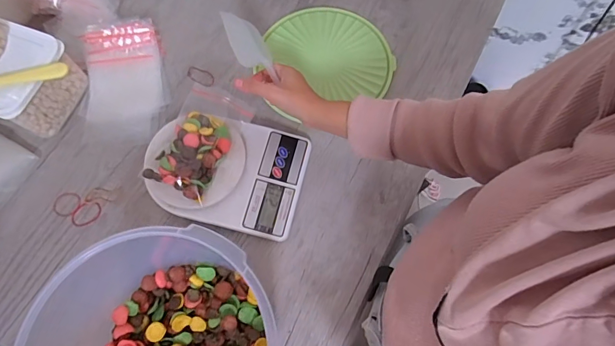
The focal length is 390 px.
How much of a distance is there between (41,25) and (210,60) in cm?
28.9

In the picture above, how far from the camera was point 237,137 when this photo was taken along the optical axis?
52.9cm

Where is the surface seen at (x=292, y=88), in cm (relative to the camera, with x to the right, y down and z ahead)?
(-1.8, -10.5, 47.8)

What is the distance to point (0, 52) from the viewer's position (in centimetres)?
51.7

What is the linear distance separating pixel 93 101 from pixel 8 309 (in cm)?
30.3

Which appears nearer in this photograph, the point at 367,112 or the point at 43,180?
the point at 367,112

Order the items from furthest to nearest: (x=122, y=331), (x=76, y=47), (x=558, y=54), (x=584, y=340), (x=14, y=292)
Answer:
1. (x=558, y=54)
2. (x=76, y=47)
3. (x=14, y=292)
4. (x=122, y=331)
5. (x=584, y=340)

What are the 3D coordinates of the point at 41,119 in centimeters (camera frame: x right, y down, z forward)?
(-37.2, -7.4, 53.9)

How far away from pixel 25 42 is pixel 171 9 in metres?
0.218

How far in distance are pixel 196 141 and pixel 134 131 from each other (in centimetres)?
13.6

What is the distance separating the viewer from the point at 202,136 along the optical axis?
496mm

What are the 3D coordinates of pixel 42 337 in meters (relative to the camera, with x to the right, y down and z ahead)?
(-0.303, 0.188, 0.442)

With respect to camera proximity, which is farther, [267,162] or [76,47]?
[76,47]

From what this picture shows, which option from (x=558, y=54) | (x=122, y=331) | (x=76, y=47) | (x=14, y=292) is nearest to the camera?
(x=122, y=331)

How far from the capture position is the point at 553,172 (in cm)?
22.5

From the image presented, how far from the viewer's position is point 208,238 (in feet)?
1.110

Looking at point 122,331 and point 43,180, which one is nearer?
point 122,331

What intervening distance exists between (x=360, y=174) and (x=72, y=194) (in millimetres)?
409

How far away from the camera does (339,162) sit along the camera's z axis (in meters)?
0.554

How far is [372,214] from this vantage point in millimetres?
550

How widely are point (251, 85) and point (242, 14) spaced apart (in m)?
0.246

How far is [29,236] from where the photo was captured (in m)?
0.528

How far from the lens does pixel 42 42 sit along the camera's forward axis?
0.526 metres
